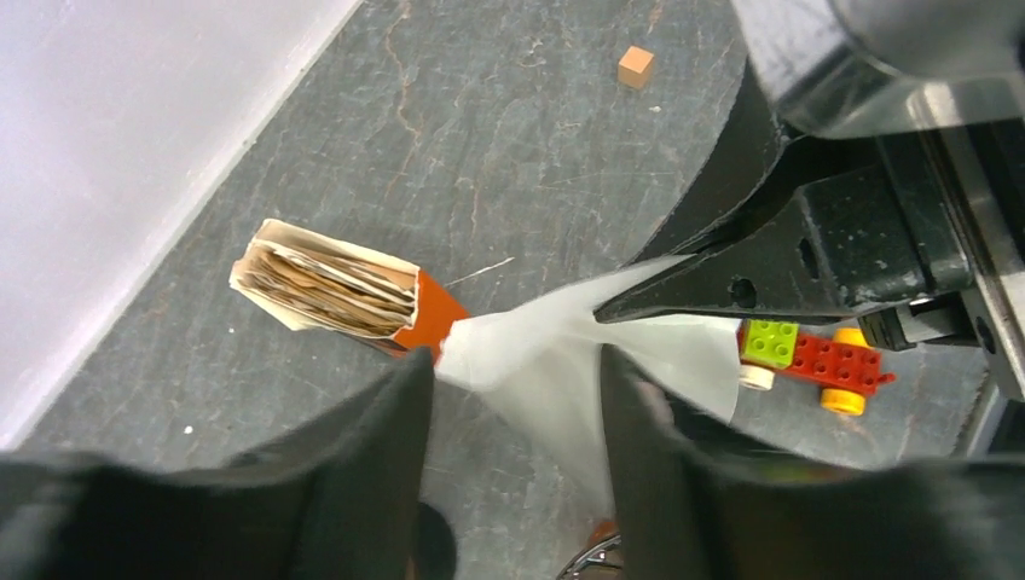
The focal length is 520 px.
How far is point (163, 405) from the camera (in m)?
0.496
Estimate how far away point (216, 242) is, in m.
0.542
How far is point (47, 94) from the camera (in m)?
0.429
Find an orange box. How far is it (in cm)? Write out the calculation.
Location: (362, 301)
Endpoints: (338, 331), (364, 248)
Size in pixels = sqrt((364 - 338)^2 + (331 - 248)^2) = 87 px
Actual size ≈ 6.0 cm
Depth = focal length * actual size / size in pixels = 520 * 6.0 / 87 = 35.9 cm
